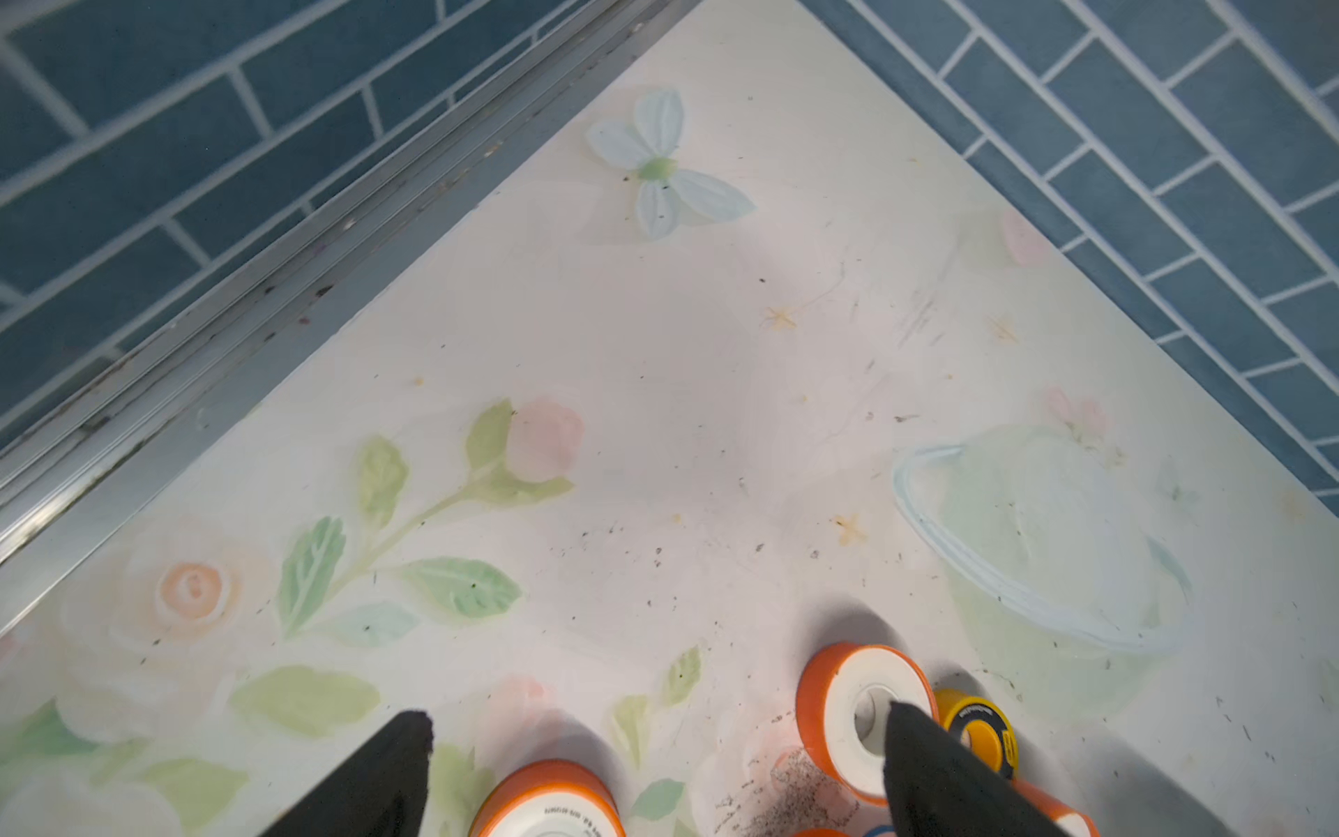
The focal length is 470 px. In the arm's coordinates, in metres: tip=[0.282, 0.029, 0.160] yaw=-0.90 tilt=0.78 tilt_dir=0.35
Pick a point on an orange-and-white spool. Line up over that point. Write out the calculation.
Orange-and-white spool: at (839, 715)
Spot straight below the gripper: (564, 637)
Offset right in the image ≈ 0.139 m
Offset up in the image ≈ -0.037 m
Image right, in the arm's axes = (cos(yaw), sin(yaw)) = (cos(-0.90), sin(-0.90)) = (0.622, -0.783)
Image up, in the arm's axes = (-sin(yaw), cos(yaw)) = (0.783, 0.622)
Move = offset right · image right + offset up · image up = 0.139 · (0.622, -0.783) + (-0.037) · (0.783, 0.622) = (0.057, -0.132) m
Target = tip + move = (0.282, 0.029) + (0.057, -0.132) = (0.339, -0.103) m
Distance to move = √(0.057² + (-0.132)²) = 0.144 m
Lined up to begin with (within 0.02 m)? 0.144 ≥ 0.02, so no
